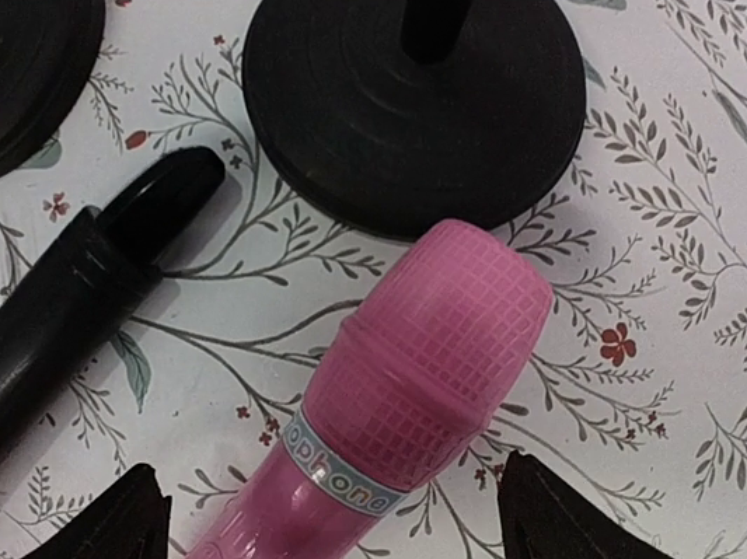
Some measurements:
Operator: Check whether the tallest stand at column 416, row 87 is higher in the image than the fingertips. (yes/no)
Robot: yes
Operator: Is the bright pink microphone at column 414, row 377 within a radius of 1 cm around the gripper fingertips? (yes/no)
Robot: no
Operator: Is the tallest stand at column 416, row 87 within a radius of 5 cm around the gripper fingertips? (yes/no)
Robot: no
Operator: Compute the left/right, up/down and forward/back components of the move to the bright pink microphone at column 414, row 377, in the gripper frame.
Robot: 1.7 cm to the right, 2.1 cm up, 1.3 cm forward
